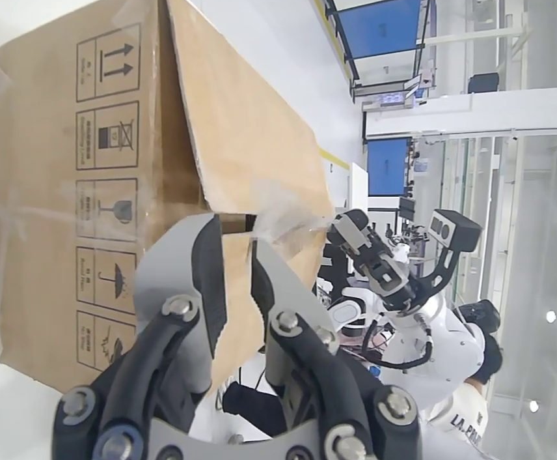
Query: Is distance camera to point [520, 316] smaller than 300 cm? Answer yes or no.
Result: no
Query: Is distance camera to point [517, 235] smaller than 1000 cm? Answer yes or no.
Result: yes
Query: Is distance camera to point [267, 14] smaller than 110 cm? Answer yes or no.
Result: no
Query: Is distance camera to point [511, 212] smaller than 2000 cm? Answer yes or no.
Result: yes
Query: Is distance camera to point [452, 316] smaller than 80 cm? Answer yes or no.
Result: yes
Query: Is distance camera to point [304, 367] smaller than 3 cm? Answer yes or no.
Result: no
